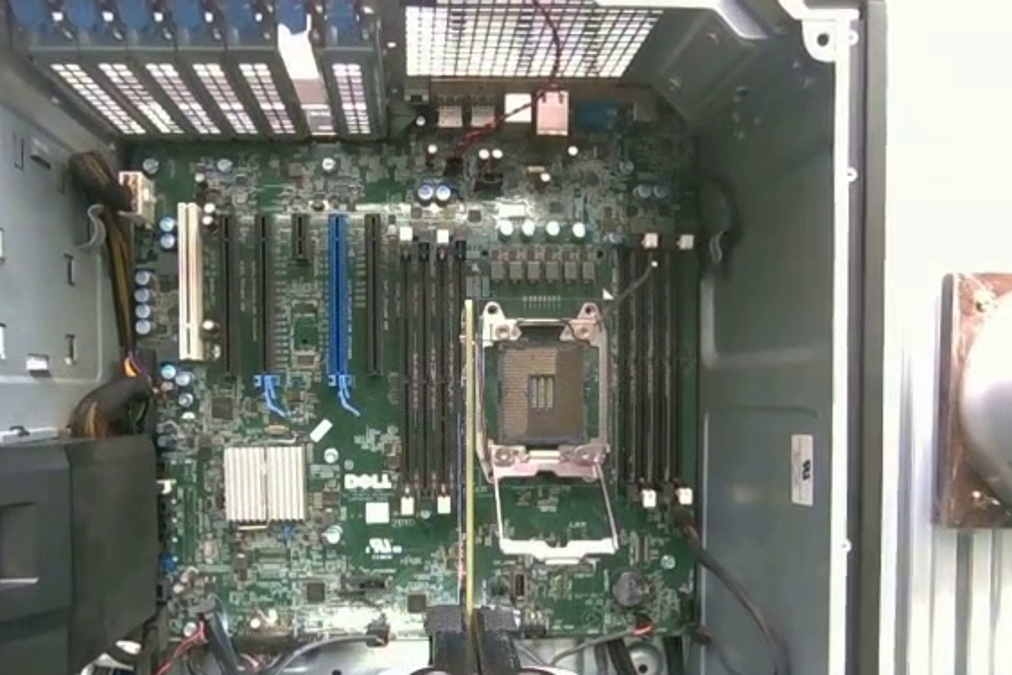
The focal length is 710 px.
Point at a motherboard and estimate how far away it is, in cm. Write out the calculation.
Location: (356, 483)
Edge pixels: (412, 126), (424, 619)
Apparent size = √((424 − 412)² + (619 − 126)²) = 493 px
Actual size ≈ 28.3 cm
Depth = focal length × actual size ÷ apparent size = 710 × 28.3 ÷ 493 = 40.8 cm
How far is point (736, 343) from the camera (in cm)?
37.1
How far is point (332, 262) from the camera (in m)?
0.396
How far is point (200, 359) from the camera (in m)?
0.395
